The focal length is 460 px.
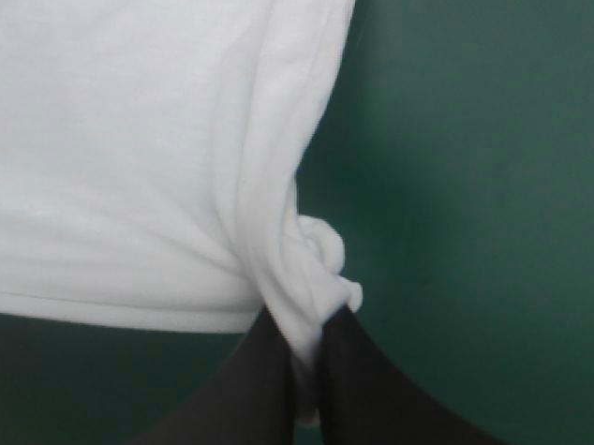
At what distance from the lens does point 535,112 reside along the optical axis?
0.24m

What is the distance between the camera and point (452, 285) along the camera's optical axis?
0.26 meters

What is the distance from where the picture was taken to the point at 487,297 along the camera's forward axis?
259 mm

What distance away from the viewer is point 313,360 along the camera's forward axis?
0.333 ft

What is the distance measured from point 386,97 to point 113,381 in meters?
0.25

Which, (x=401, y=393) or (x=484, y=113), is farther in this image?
(x=484, y=113)

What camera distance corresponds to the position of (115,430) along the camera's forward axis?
1.031ft

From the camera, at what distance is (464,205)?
25.4cm

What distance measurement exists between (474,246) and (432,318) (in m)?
0.05

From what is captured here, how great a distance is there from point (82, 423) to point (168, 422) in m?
0.30

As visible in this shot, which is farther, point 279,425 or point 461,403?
point 461,403

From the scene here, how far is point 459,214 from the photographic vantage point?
0.26 meters

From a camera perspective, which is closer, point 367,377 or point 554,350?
point 367,377

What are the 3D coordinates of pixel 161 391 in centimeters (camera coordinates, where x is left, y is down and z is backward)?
(8.7, 10.8, -30.4)

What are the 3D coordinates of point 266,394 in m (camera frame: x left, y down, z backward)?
(0.005, 0.027, -0.075)

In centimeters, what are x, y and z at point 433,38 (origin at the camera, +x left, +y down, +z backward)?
(-7.3, -9.8, -24.6)

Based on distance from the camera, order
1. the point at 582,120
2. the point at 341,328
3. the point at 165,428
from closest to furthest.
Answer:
the point at 165,428, the point at 341,328, the point at 582,120

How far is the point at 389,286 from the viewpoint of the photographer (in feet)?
0.88

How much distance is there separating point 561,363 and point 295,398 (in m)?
0.21

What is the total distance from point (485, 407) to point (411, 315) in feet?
0.21

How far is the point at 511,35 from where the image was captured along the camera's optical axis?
0.783ft

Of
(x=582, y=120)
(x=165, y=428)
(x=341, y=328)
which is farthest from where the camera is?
(x=582, y=120)

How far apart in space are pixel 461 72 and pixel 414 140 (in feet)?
0.14
